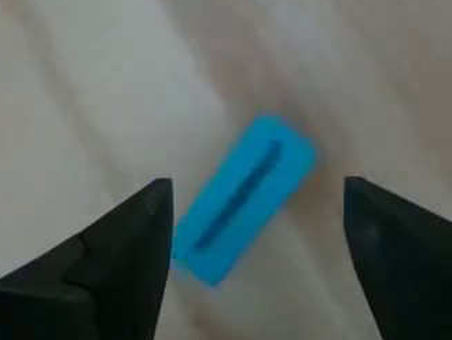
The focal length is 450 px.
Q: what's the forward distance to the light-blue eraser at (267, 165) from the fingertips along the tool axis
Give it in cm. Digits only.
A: 2.3
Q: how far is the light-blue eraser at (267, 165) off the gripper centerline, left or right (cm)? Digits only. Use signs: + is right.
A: +0.6
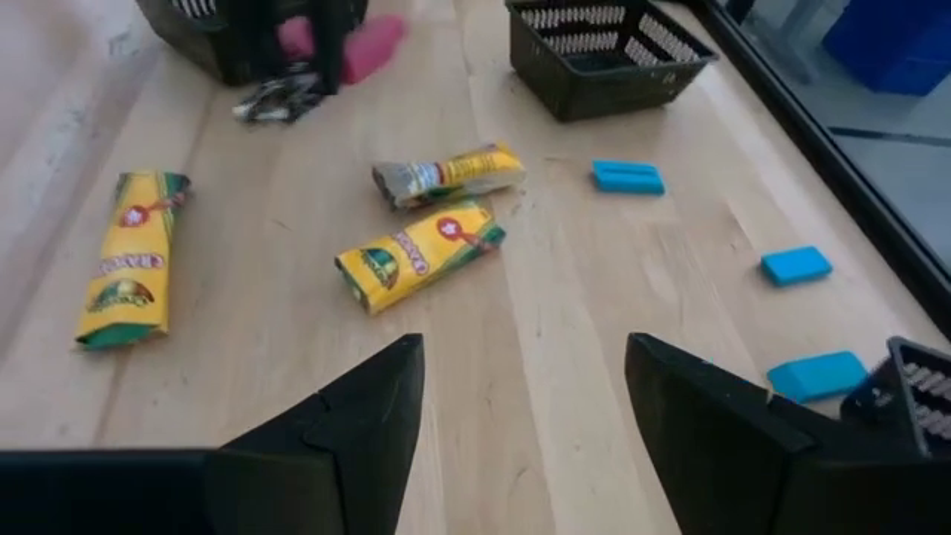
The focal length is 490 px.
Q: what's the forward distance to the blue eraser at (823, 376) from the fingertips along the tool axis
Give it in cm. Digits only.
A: 13.9
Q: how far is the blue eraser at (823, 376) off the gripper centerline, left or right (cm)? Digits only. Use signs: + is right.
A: +18.6
